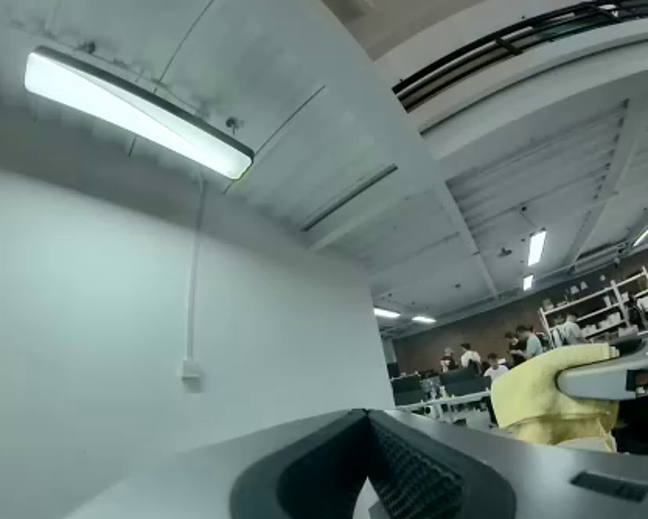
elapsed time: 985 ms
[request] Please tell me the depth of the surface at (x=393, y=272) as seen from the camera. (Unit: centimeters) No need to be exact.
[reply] I'd say 326 centimetres.
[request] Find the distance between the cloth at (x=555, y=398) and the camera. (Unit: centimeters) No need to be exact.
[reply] It's about 13 centimetres away.
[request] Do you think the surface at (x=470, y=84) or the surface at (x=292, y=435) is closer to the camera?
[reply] The surface at (x=292, y=435) is nearer.
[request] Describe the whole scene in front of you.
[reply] A plain white wall fills the left side, under a white ceiling with long bright lights. On the right, a yellow cloth is up close beside a grey mechanical part, with several people, desks and white shelves farther back. A grey surface with a dark, angular part runs along the bottom of the view.
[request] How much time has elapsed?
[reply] 985 ms
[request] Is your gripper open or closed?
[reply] I can't tell for certain from this view.
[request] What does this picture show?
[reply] It shows a tilted, upward-looking view of a large indoor workspace with a white wall, ceiling lights, people in the background and a yellow cloth on the right.
